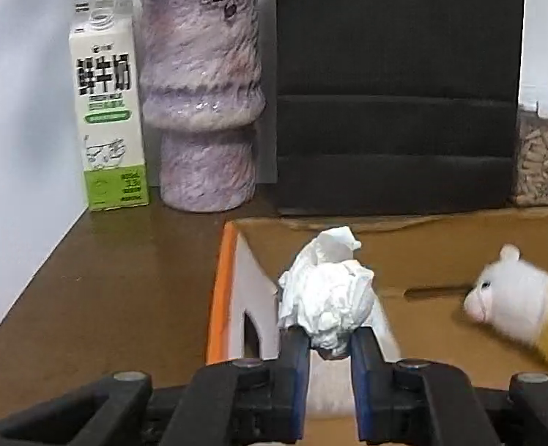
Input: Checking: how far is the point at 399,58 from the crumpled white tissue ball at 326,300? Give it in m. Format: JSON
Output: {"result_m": 0.44}
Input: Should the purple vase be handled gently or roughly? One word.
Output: Gently
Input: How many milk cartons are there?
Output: one
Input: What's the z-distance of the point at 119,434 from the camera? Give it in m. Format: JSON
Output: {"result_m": 0.08}
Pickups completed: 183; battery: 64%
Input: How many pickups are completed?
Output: 183 pickups have been completed.
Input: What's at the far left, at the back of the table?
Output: a milk carton
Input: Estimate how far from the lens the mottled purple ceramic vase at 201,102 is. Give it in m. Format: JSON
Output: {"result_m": 0.53}
